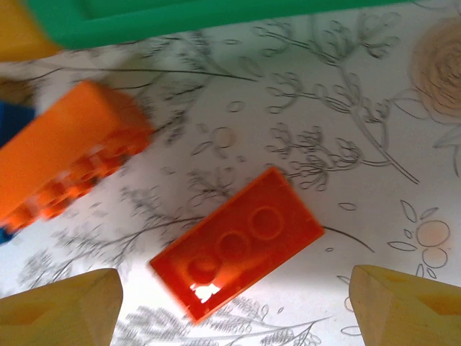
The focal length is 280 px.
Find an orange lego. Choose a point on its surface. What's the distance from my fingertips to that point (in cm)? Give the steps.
Where the fingertips would meet: pixel (236, 280), depth ≈ 9.3 cm
Orange lego: pixel (264, 225), depth ≈ 10.7 cm
Ahead = object depth - fingertip depth = 10.7 - 9.3 = 1.4 cm
Right of the fingertips ≈ 1.1 cm
Down from the fingertips ≈ -1.6 cm
Distance = √(ahead² + right² + down²) = √(1.4² + 1.1² + (-1.6)²) = 2.4 cm
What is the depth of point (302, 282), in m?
0.120
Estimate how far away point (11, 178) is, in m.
0.096
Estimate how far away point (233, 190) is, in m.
0.120
